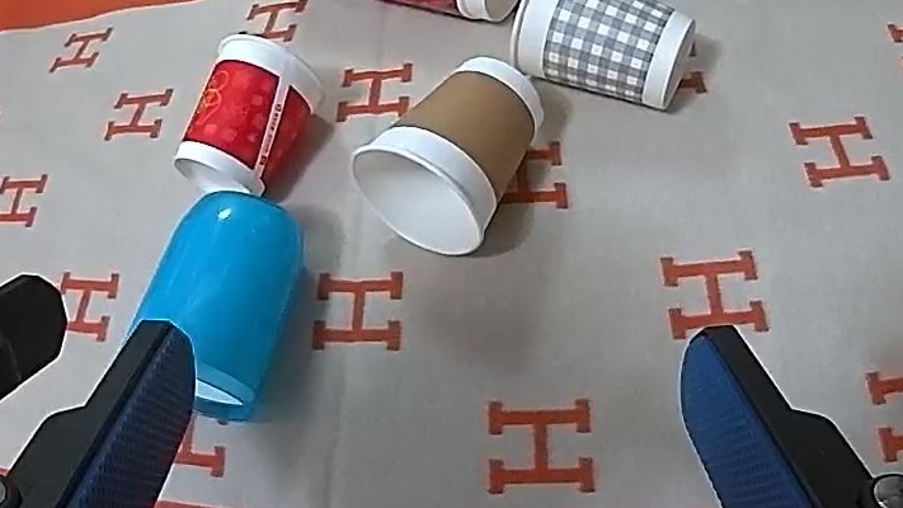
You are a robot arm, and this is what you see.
To sit in the horizontal centre of the image, should the glossy blue cup seen at 229,274 move right or left? -> right
To be placed on the glossy blue cup seen at 229,274, does the brown paper cup seen at 434,177 have to go down or up in the frame? -> down
Is the brown paper cup seen at 434,177 narrow enough for the jaws at an opening of 27 millimeters? -> no
Relative to the brown paper cup seen at 434,177, which way is the glossy blue cup seen at 229,274 in the photo: right or left? -> left
